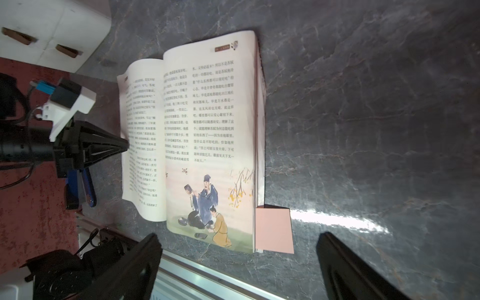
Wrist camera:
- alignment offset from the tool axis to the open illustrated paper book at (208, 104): left: 4.4 cm, up: 3.1 cm
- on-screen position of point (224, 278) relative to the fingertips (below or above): below
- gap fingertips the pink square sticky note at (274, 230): 13.5 cm
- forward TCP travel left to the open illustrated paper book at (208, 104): 18.3 cm
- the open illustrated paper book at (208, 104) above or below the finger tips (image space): above
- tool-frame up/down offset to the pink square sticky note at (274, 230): down: 9.4 cm
